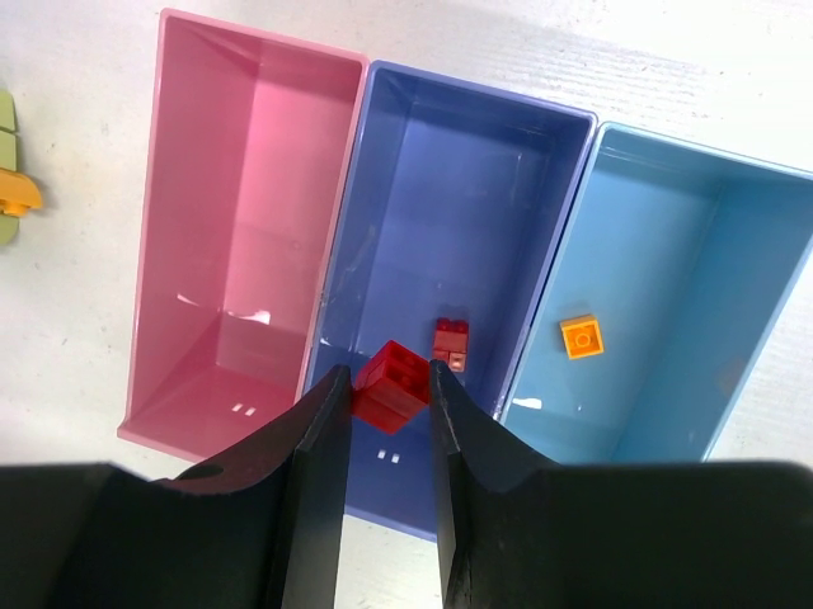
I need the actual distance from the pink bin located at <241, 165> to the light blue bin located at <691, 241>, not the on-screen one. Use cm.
Looks like 21.1 centimetres.
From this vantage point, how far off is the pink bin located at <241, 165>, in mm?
The depth is 243 millimetres.
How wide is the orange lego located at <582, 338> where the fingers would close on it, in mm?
Roughly 17 millimetres.
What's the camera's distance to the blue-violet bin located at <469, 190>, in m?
0.230 metres or so.
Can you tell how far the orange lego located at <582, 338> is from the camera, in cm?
Somewhere near 23.1 centimetres.
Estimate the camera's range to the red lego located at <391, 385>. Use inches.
5.6 inches or so.
